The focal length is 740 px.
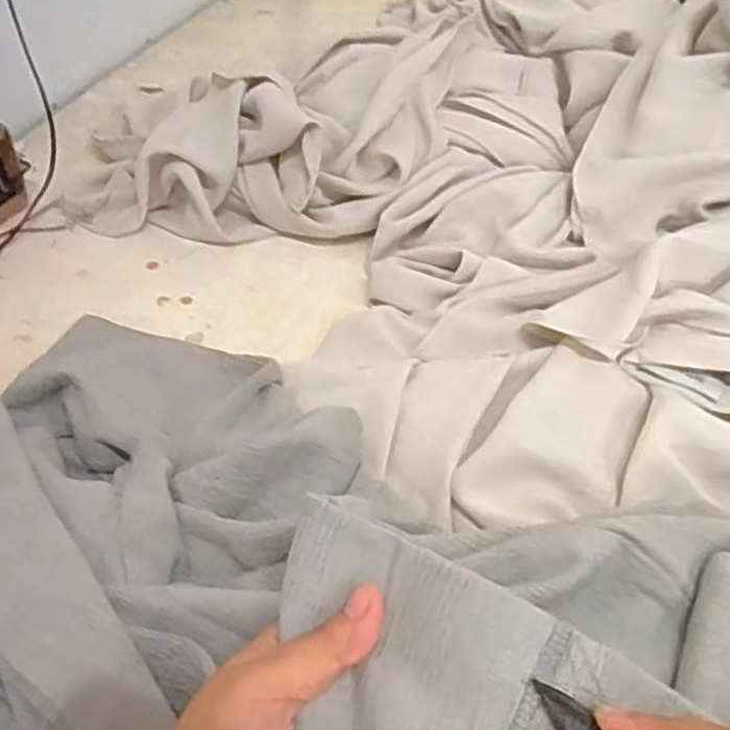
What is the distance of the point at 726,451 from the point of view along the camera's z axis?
41.9 cm

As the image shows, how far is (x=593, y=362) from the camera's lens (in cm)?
47.0

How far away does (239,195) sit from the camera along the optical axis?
0.627 m

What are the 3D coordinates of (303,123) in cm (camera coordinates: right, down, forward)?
(-5.1, -18.8, 58.5)

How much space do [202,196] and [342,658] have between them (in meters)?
0.455

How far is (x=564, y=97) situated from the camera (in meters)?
0.674

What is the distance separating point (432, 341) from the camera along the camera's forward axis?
1.641 feet

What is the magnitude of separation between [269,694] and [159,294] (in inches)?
15.38

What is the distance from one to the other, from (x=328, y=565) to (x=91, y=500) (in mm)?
136

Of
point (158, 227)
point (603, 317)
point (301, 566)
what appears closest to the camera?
point (301, 566)

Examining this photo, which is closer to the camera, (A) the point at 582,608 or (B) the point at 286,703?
(B) the point at 286,703

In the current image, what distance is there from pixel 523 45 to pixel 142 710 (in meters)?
0.629

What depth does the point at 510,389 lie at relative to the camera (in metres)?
0.448

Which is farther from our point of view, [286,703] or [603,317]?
[603,317]

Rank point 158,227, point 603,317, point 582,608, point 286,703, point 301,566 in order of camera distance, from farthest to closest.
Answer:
point 158,227
point 603,317
point 582,608
point 301,566
point 286,703

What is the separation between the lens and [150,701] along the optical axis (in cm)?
27.8

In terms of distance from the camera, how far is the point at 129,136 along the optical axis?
2.251ft

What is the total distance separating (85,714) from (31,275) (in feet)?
1.357

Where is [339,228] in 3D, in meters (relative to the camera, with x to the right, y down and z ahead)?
(-0.024, -0.108, 0.599)

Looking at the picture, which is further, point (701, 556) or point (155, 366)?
point (155, 366)

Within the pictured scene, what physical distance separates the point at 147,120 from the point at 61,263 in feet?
0.656

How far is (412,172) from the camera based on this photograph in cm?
60.6

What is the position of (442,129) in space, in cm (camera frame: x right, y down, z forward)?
(5.9, -19.1, 62.9)
